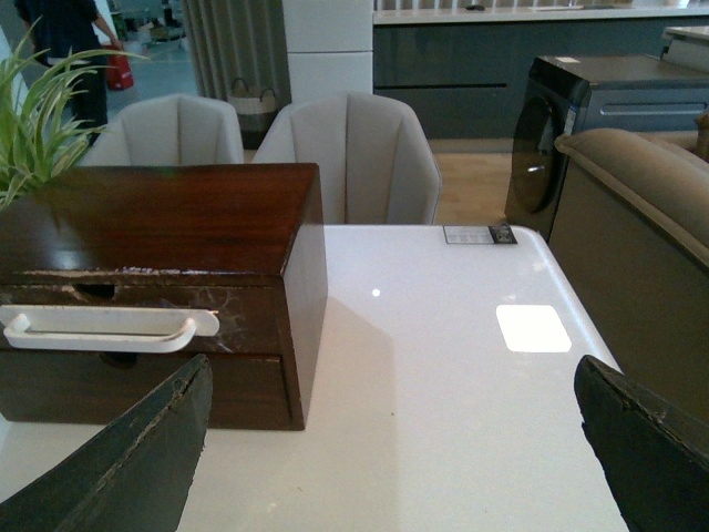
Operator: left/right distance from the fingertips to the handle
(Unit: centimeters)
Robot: About 23.4 centimeters to the left, I think.
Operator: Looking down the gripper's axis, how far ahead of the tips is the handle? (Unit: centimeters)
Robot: 24.2 centimeters.
